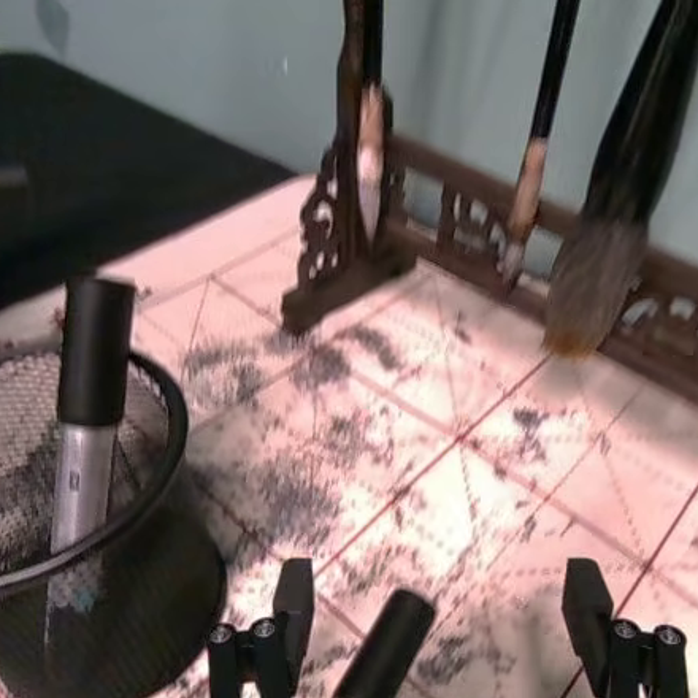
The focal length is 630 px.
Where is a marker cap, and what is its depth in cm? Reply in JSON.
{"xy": [379, 652], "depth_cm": 21.5}
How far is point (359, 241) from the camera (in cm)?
34.8
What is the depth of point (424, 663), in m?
0.23
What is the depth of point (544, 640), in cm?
23.6
